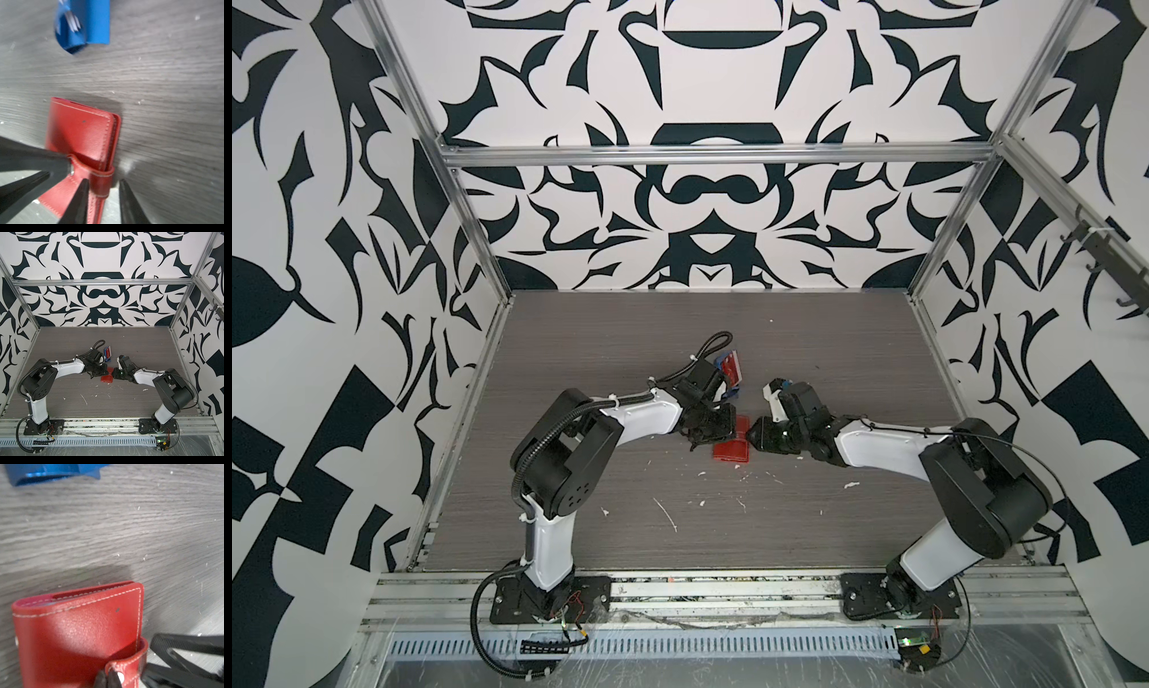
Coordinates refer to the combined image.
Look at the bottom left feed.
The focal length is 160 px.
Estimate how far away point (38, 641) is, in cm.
6.5
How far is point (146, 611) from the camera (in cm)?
12.6
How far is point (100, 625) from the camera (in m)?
0.08
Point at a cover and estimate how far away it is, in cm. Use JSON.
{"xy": [76, 632], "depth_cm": 7.4}
